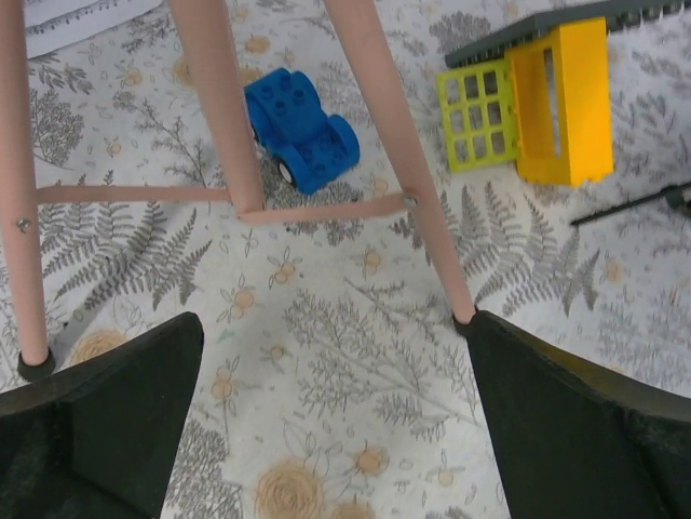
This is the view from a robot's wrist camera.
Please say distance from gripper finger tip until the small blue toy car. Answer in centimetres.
Roughly 22 cm.
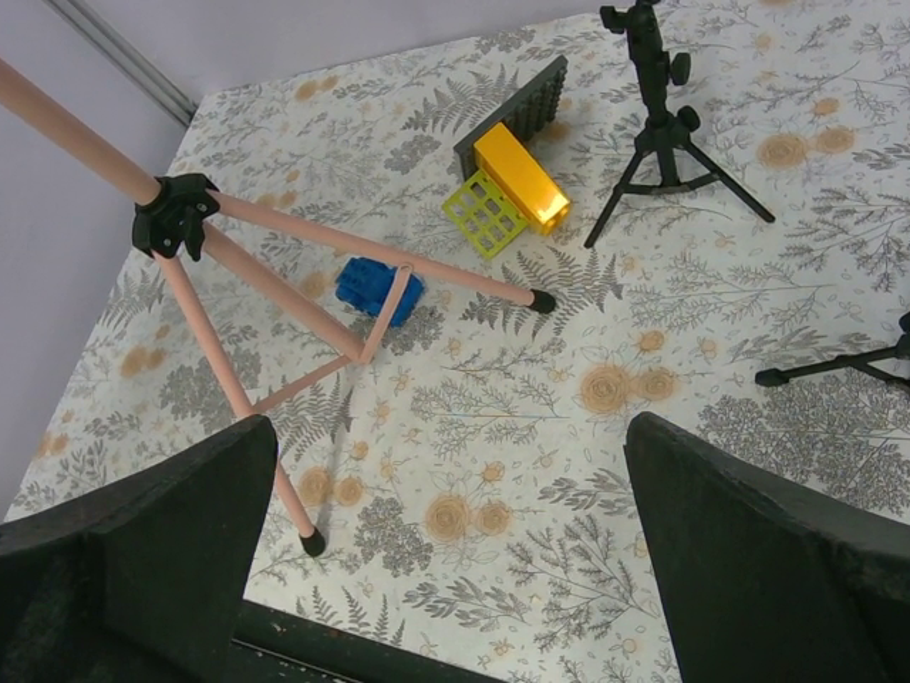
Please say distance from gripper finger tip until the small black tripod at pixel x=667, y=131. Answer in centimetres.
Roughly 43 cm.
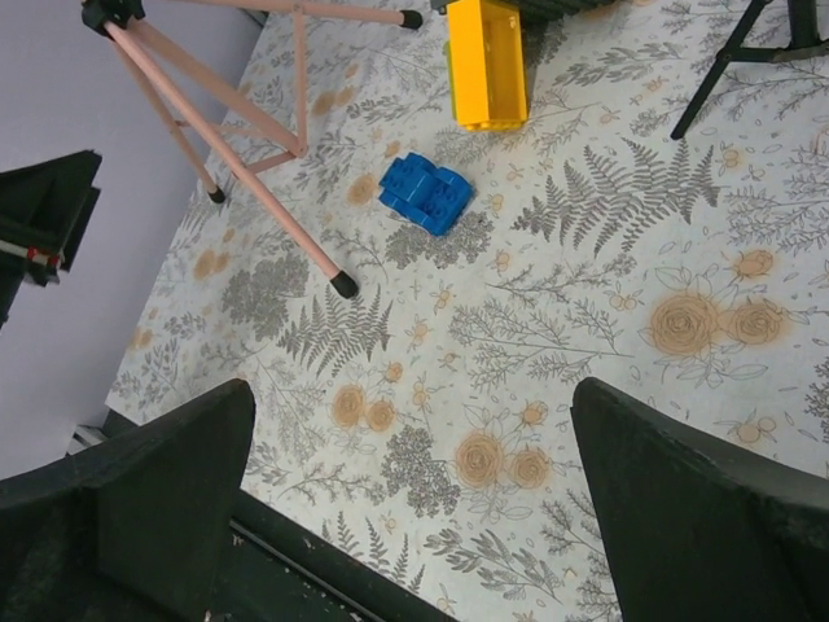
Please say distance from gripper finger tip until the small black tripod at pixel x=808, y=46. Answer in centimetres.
Roughly 38 cm.
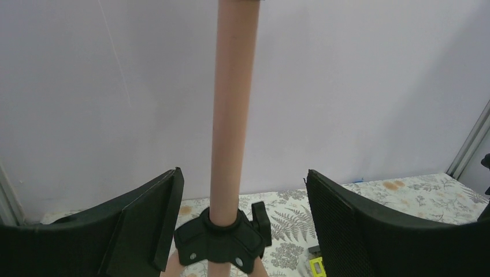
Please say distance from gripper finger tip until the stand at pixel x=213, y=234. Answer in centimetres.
Roughly 5 cm.
